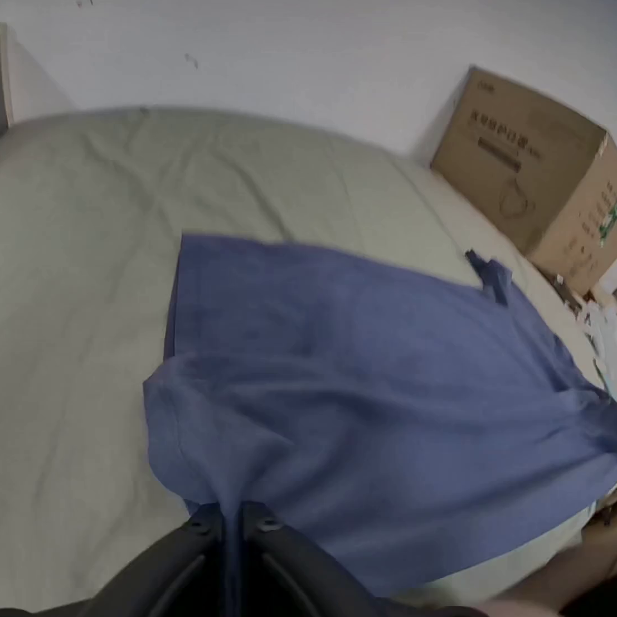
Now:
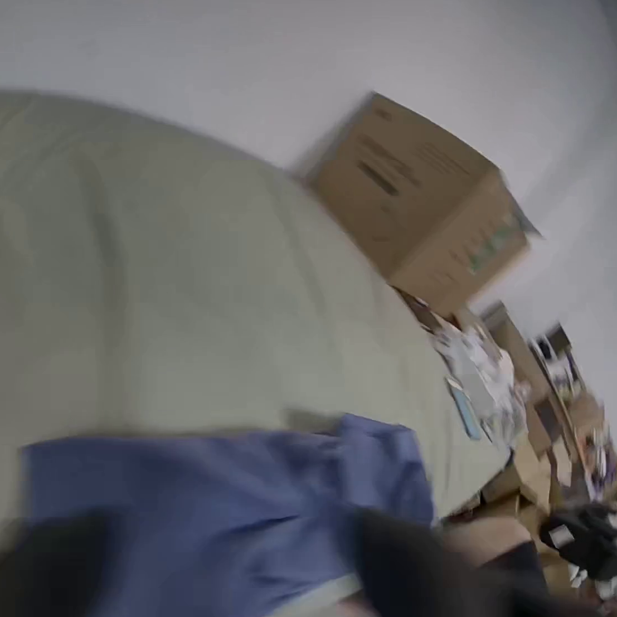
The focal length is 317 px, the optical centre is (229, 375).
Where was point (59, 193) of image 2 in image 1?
[217, 190]
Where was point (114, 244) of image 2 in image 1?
[287, 232]
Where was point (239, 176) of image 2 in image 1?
[370, 165]
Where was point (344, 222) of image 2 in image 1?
[474, 202]
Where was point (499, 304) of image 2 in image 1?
out of view
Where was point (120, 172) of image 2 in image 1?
[265, 168]
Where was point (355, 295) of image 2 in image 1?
hidden
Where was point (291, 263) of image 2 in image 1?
[444, 245]
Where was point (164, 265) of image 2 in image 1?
[337, 250]
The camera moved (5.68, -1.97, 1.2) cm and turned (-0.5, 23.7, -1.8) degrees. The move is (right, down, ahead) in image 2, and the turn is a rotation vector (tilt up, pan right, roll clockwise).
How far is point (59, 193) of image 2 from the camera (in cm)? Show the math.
Same point in image 1: (217, 190)
Lens distortion: too large to triangulate
Depth: about 31.2 cm
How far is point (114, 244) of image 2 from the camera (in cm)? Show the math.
Same point in image 1: (287, 232)
Lens distortion: too large to triangulate
Depth: about 30.9 cm
